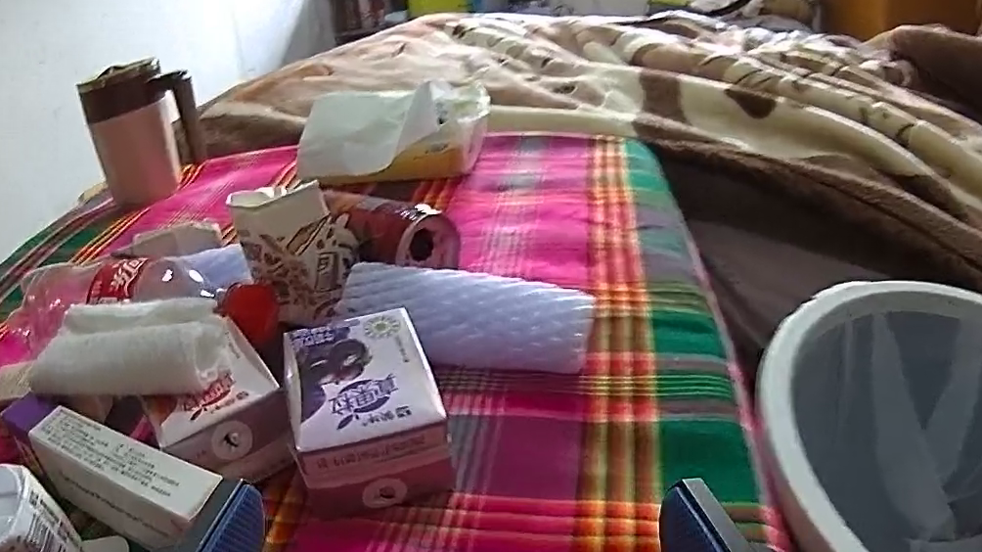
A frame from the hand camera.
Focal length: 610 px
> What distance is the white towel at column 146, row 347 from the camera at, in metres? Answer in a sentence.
The distance between the lens and the white towel at column 146, row 347 is 0.212 m.
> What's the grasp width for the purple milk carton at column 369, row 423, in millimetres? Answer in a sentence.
The physical width of the purple milk carton at column 369, row 423 comes out to 49 mm.
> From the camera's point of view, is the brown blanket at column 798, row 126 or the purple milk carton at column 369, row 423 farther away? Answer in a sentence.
Measured from the camera, the farther of the purple milk carton at column 369, row 423 and the brown blanket at column 798, row 126 is the brown blanket.
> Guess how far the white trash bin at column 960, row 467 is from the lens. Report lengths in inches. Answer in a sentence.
Measured from the camera, the white trash bin at column 960, row 467 is 11.1 in away.
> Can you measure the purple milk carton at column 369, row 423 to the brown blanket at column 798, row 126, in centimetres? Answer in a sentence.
A string stretched from the purple milk carton at column 369, row 423 to the brown blanket at column 798, row 126 would measure 67.2 cm.
